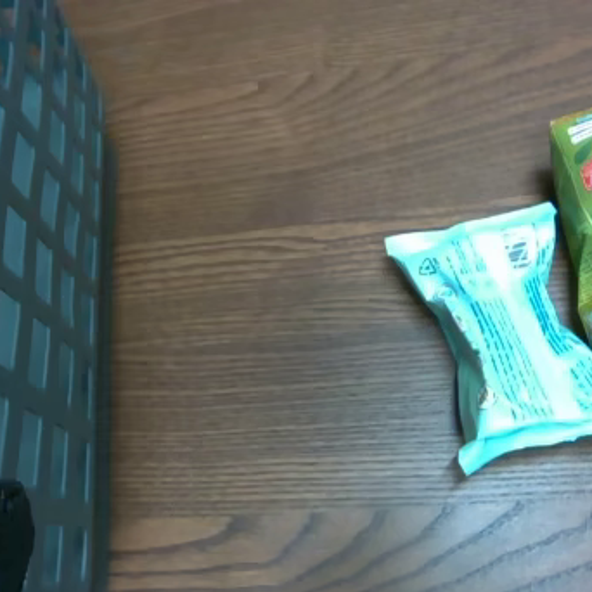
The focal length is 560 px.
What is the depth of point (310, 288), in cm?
31.9
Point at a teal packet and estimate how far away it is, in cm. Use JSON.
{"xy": [546, 397], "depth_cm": 23.9}
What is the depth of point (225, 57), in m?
0.407
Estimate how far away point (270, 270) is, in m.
0.328
